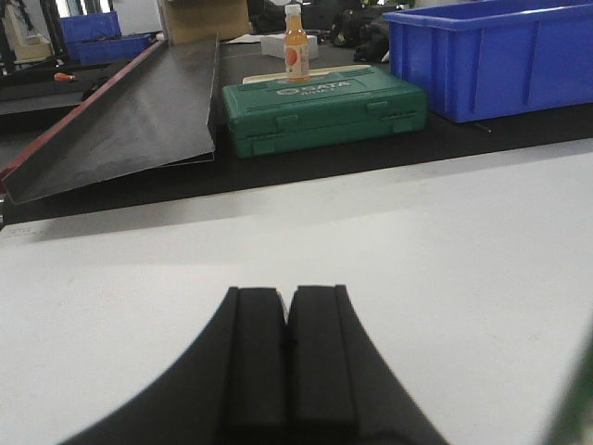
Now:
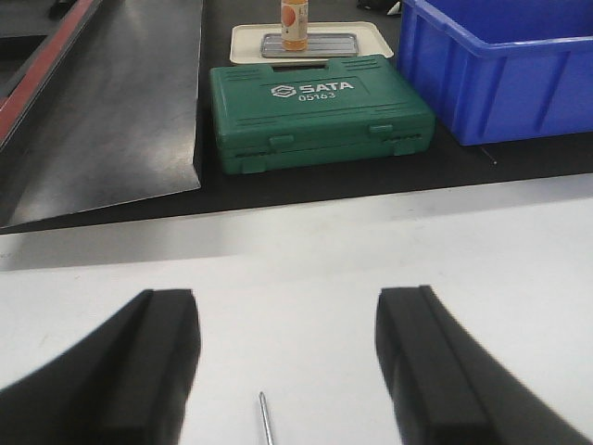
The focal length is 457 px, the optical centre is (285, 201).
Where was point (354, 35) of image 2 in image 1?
hidden
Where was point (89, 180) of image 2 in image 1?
[114, 163]
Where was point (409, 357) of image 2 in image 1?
on the gripper
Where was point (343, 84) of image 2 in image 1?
[341, 83]
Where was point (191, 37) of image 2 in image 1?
[206, 83]
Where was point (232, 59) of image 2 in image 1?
hidden
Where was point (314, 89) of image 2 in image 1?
[315, 88]
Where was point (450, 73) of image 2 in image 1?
[437, 61]
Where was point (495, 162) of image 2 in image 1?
[490, 131]
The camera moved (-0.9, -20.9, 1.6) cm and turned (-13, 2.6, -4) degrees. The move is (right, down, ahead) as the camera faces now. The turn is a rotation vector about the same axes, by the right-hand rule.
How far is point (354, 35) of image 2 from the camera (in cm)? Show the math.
Match in image 1: hidden, so can't triangulate
Depth ≈ 116.2 cm
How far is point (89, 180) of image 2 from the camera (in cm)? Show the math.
Match in image 1: (114, 163)
Lens distortion: small
Without the rotation = (114, 163) rotated by (13, -2.6, 4) degrees = (88, 39)
Shift in y = 39 - 180 = -141 px
Pixels from centre = 39 - 201 = -162 px
Depth = (focal length · move down - pixels from centre · move ahead) / shift = (457 · (-20.9) - (-162) · 1.6) / (-141) = (-9551.3 - (-259.2)) / (-141) = -9292.1 / (-141) = 65.9 cm
